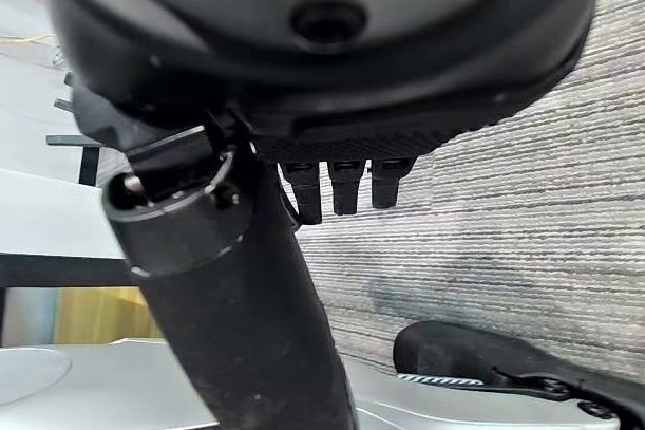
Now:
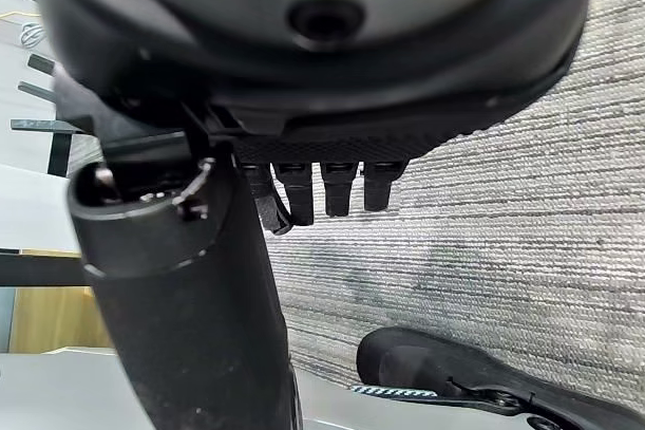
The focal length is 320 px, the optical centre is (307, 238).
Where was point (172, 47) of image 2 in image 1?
on the gripper
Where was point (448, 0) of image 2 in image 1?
on the gripper
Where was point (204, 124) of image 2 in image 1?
on the gripper
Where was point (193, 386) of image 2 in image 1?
moved
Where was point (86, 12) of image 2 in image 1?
on the gripper
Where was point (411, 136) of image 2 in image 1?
on the gripper
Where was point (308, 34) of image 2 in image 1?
on the gripper
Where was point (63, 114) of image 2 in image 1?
moved
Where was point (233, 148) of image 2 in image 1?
on the gripper
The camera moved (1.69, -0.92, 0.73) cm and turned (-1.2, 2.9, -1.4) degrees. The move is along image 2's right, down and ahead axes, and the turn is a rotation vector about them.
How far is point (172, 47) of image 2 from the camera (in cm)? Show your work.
Same point in image 1: it moves with the camera, so can't triangulate
Estimated depth ≈ 4.4 cm
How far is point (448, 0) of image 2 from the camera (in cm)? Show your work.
Same point in image 1: it moves with the camera, so can't triangulate
Estimated depth ≈ 3.8 cm
